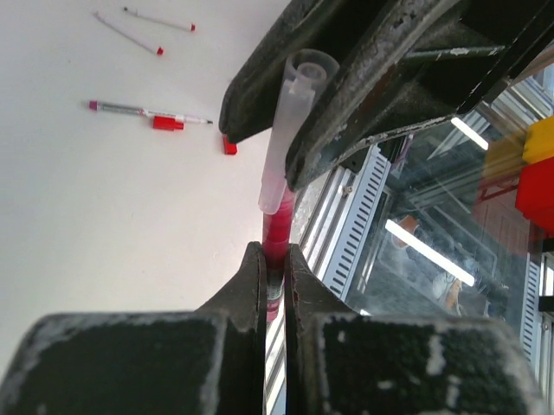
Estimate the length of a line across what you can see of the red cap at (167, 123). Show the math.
Physical size ≈ 3.4 cm
Edges: (153, 122), (183, 125)
Size in pixels = √((183 - 153)² + (125 - 122)²) = 30 px
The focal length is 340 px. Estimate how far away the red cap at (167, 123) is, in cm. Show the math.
Distance = focal length × physical size / size in pixels = 340 × 3.4 / 30 = 38.5 cm
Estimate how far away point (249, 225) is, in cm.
40.7
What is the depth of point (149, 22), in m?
0.42
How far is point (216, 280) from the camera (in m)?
0.37
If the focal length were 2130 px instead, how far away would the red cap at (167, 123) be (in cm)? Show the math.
Distance = focal length × physical size / size in pixels = 2130 × 3.4 / 30 = 241.4 cm
